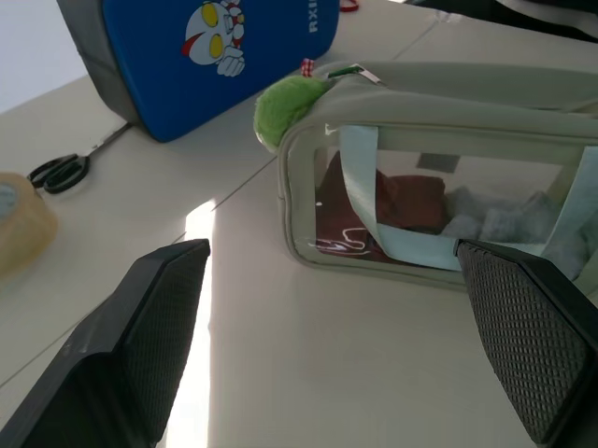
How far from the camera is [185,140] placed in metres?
0.46

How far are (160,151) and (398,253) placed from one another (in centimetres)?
31.8

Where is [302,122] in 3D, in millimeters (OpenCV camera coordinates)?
(2, -67, 240)

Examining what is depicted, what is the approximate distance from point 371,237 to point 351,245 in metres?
0.02

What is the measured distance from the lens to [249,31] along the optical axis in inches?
17.97

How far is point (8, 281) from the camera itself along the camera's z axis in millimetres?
331

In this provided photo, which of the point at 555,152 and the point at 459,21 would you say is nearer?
the point at 555,152

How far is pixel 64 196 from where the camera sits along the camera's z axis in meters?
0.40

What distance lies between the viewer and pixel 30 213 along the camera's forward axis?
339 mm

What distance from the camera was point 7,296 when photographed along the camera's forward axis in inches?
12.61

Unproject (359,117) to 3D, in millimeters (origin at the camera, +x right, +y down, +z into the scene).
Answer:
(37, -67, 228)

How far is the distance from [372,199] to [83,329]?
0.21 meters

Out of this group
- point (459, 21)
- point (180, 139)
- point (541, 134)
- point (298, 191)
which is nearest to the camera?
point (541, 134)

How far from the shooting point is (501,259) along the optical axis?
3.17 inches

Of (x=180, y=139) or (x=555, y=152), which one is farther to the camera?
(x=180, y=139)

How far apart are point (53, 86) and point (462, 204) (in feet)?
2.04

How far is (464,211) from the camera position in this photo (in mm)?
296

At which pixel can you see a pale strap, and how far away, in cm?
(369, 201), 25.3 cm
